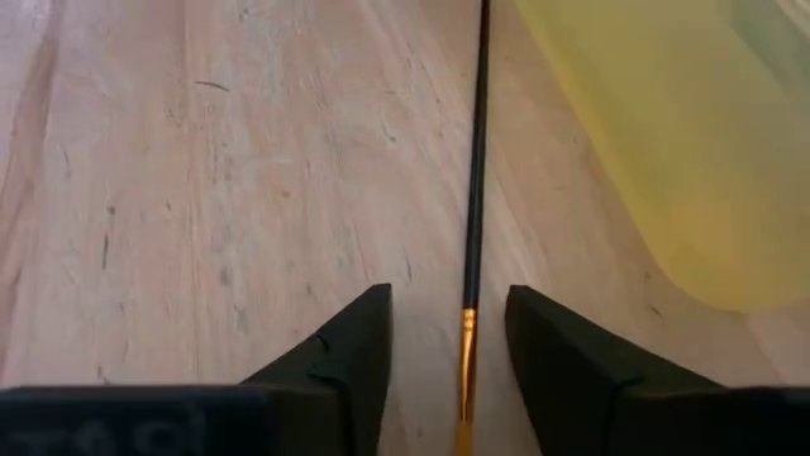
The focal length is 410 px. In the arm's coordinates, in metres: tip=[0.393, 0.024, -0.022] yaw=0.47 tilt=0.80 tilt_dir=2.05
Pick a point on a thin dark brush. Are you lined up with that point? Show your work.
Thin dark brush: at (475, 190)
Spot straight below the gripper: (446, 300)
Gap right in the picture ≈ 0.006 m
Gap up in the picture ≈ 0.021 m
Picture right, in the arm's axes = (cos(yaw), sin(yaw)) = (cos(0.47), sin(0.47)) = (0.892, 0.453)
Picture up, in the arm's axes = (-sin(yaw), cos(yaw)) = (-0.453, 0.892)
Move = gap right · picture right + gap up · picture up = 0.006 · (0.892, 0.453) + 0.021 · (-0.453, 0.892) = (-0.004, 0.021) m
Goal = tip + move = (0.393, 0.024) + (-0.004, 0.021) = (0.389, 0.045) m
Length of the move = √((-0.004)² + 0.021²) = 0.021 m
Lined up (within 0.02 m)? 0.021 ≥ 0.02, so no
